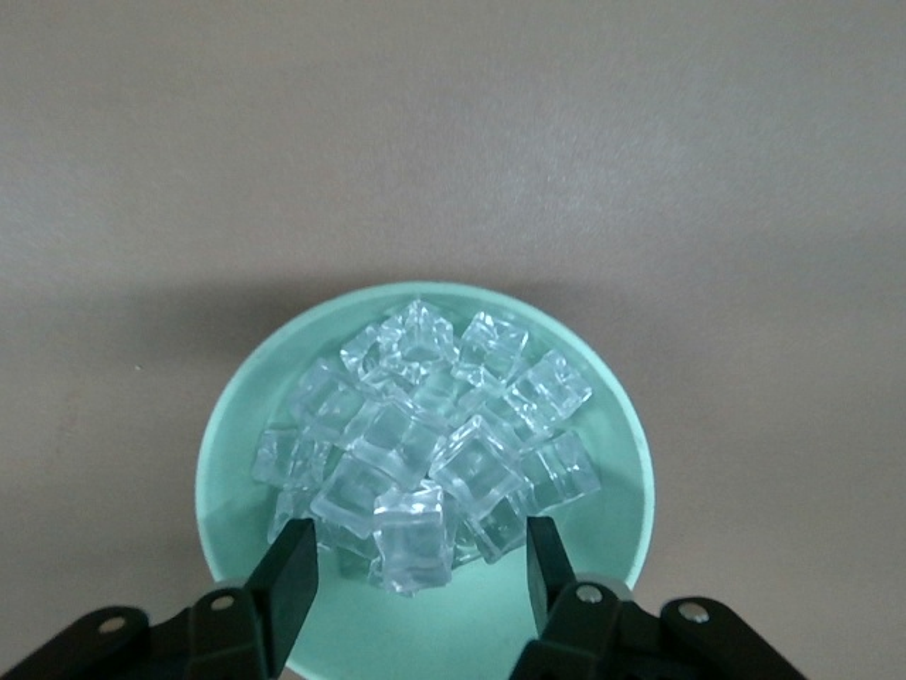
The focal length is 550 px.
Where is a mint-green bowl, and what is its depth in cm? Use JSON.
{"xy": [463, 629], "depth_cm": 18.9}
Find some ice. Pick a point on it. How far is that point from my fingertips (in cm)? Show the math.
Where the fingertips would meet: pixel (420, 541), depth ≈ 16.4 cm
Ice: pixel (344, 502), depth ≈ 18.3 cm
Forward = object depth − fingertip depth = 18.3 − 16.4 = 1.9 cm
Right of the fingertips ≈ -2.7 cm
Down from the fingertips ≈ -0.6 cm
Total distance = √(forward² + right² + down²) = √(1.9² + (-2.7)² + (-0.6)²) = 3.4 cm
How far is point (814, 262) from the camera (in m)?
0.200
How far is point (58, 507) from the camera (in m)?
0.217
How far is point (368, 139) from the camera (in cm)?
19.4
